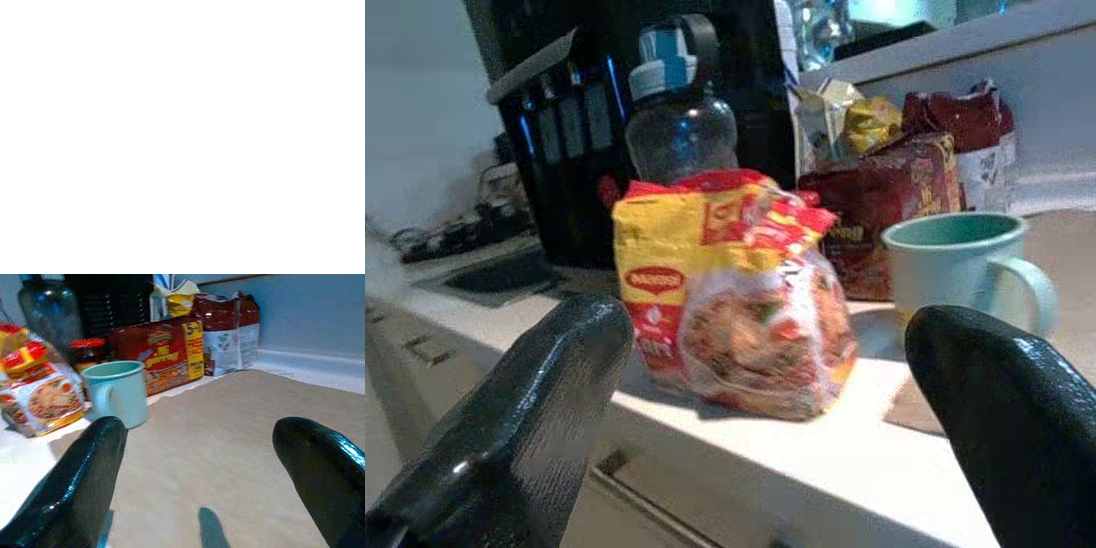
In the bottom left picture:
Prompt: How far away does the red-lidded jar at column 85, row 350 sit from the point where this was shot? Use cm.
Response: 39.7

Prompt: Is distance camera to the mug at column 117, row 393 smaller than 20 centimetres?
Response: no

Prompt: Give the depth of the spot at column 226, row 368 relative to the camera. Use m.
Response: 0.510

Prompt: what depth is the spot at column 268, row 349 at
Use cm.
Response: 55.6

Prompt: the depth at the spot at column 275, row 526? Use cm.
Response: 17.6

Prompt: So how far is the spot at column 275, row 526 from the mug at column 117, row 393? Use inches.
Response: 8.8

